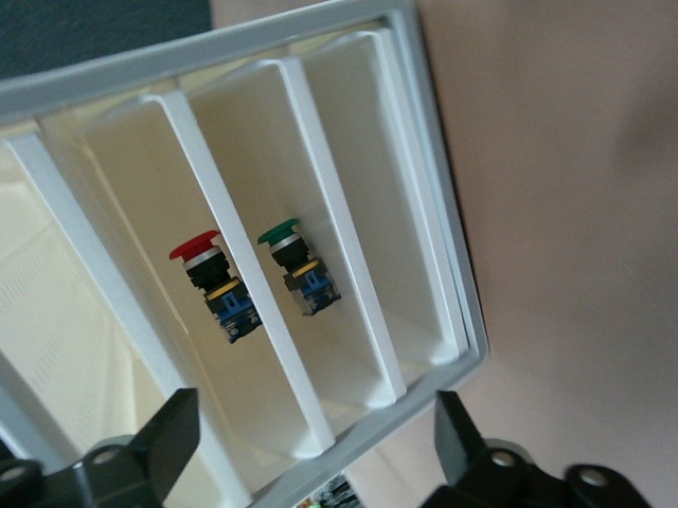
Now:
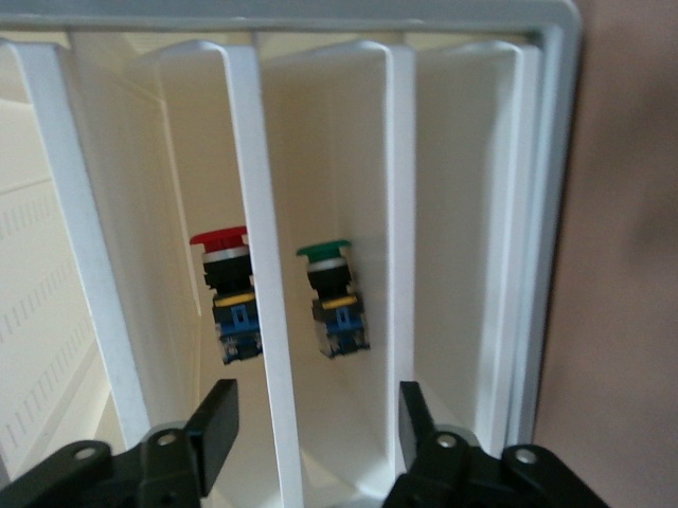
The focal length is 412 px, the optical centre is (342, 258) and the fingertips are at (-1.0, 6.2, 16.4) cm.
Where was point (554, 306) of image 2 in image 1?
[465, 216]
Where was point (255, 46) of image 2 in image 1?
[180, 88]
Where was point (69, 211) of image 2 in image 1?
[82, 250]
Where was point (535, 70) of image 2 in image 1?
[391, 44]
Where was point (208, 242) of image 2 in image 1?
[184, 253]
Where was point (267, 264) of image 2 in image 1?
[242, 248]
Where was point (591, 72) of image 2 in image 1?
[432, 36]
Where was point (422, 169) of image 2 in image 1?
[336, 143]
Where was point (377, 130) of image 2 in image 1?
[290, 123]
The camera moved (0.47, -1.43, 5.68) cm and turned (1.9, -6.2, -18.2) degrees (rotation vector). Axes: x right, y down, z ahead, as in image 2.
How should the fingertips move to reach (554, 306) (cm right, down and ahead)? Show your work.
In image 1: (465, 216)
Lens distortion: small
Corrected for the turn = (465, 216) rotated by (-1.9, 6.2, 18.2) degrees = (520, 277)
Shift in x = 520 - 554 = -34 px
Pixels from centre = 520 - 342 = 178 px
Depth = (focal length * move right - pixels from centre * move ahead) / shift = (412 * 0.47 - 178 * 5.68) / (-34) = (193.64 - 1011.04) / (-34) = -817.4 / (-34) = 24.0 cm
Right of the camera ~ 12.5 cm
Down from the camera ~ 2.8 cm
From the fingertips = (right, down, depth) - fingertips = (12.5, 2.8, 24.0) - (-1.0, 6.2, 16.4) = (13.5, -3.4, 7.6) cm
Would closing now pinch that exact spot? no
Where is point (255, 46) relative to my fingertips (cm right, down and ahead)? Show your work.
In image 1: (180, 88)
Lens distortion: small
Corrected for the turn = (180, 88) rotated by (-1.9, 6.2, 18.2) degrees = (286, 75)
Shift in x = 286 - 255 = 31 px
Pixels from centre = 286 - 342 = -56 px
Depth = (focal length * move right - pixels from centre * move ahead) / shift = (412 * 0.47 - (-56) * 5.68) / 31 = (193.64 - (-318.08)) / 31 = 511.72 / 31 = 16.5 cm
Right of the camera = (x - centre x) * depth / focal length = (255 - 342) * 16.5 / 412 = -3.5 cm
Down from the camera = (y - centre y) * depth / focal length = (46 - 258) * 16.5 / 412 = -8.5 cm
From the fingertips = (right, down, depth) - fingertips = (-3.5, -8.5, 16.5) - (-1.0, 6.2, 16.4) = (-2.5, -14.7, 0.1) cm
Would closing now pinch that exact spot? no
